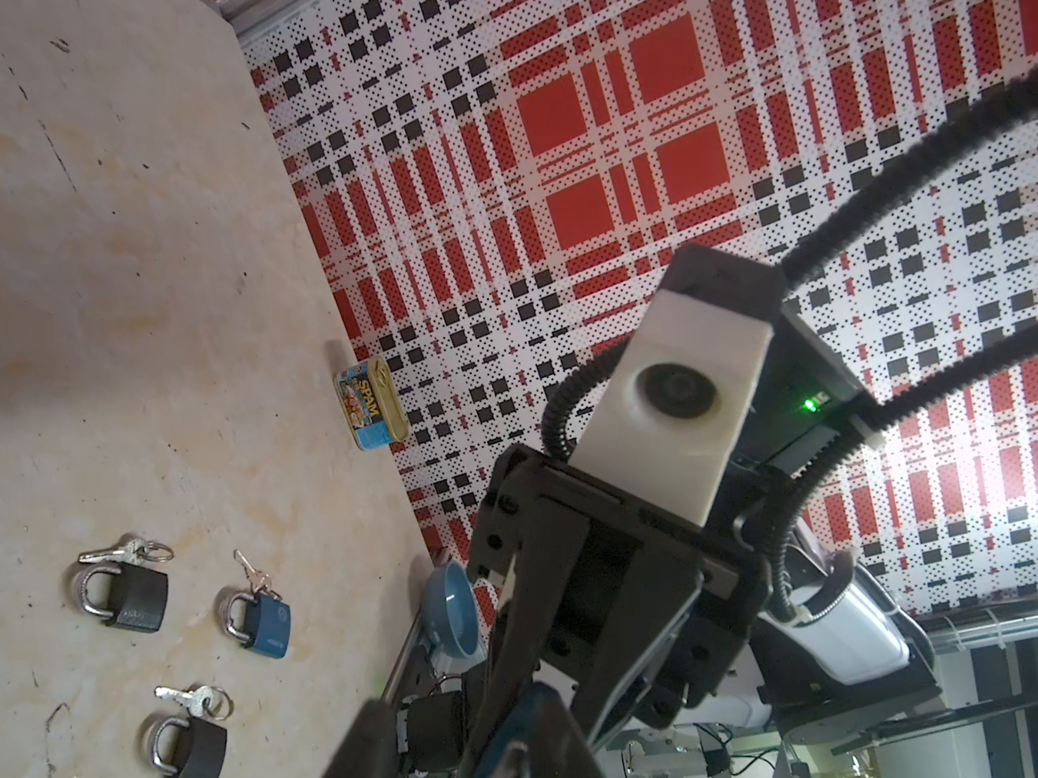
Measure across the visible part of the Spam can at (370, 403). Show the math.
Physical span ≈ 9.6 cm
Edge pixels: (358, 365), (385, 447)
Span in pixels = √((385 − 358)² + (447 − 365)²) = 86 px
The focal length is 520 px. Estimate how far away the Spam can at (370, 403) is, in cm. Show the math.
Depth = focal length × physical span ÷ span in pixels = 520 × 9.6 ÷ 86 = 58.0 cm
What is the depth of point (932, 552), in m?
0.70
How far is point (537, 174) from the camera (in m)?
0.67
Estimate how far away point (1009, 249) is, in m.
0.60
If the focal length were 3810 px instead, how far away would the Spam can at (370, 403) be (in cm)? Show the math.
Depth = focal length × physical span ÷ span in pixels = 3810 × 9.6 ÷ 86 = 425.3 cm
